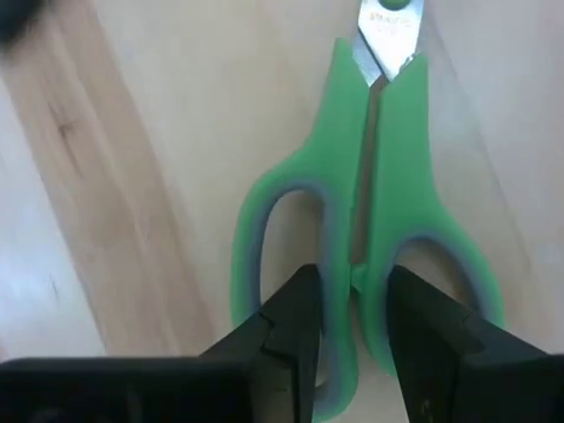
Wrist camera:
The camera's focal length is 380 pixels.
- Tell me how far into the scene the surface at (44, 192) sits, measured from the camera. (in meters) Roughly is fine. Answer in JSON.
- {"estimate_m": 0.13}
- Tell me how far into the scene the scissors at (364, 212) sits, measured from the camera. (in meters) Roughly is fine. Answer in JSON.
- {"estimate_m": 0.10}
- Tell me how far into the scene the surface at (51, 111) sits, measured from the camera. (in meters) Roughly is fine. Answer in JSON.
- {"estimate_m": 0.13}
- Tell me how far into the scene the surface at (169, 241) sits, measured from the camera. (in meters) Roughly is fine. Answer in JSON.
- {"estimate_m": 0.12}
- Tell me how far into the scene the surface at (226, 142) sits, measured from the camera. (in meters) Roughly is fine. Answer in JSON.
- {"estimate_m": 0.12}
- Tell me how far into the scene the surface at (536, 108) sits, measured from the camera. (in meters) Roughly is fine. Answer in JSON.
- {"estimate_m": 0.10}
